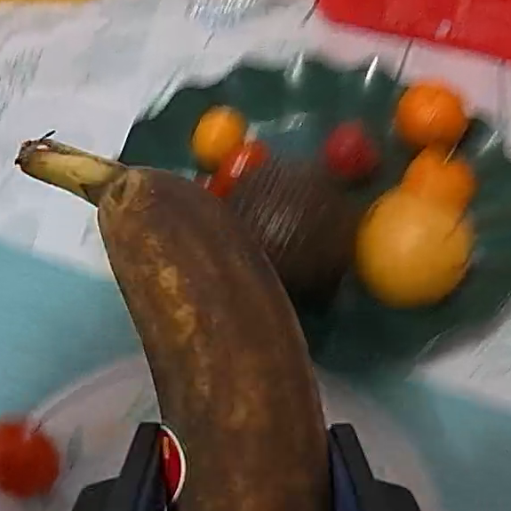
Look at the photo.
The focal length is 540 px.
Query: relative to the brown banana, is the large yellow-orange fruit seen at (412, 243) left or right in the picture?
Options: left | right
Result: right
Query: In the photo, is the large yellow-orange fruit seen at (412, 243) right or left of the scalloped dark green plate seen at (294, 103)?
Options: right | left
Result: right
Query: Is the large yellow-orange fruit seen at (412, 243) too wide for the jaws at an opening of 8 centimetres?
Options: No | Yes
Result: No
